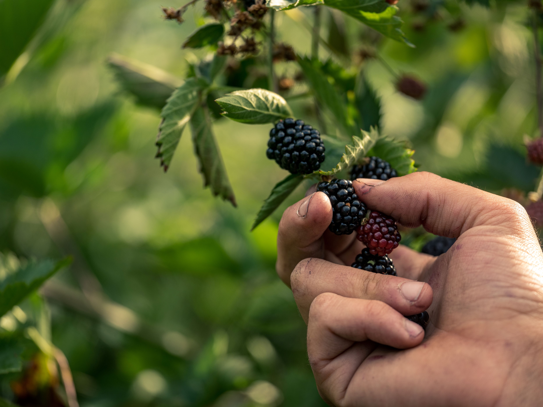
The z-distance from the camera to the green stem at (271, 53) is 0.220 meters.
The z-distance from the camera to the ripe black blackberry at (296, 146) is 0.190 meters.
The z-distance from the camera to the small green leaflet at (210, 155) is 0.214 meters.
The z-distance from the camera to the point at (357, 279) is 0.186 meters.
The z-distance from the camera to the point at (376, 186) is 0.194 meters.
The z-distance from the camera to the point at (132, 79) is 0.262 meters.
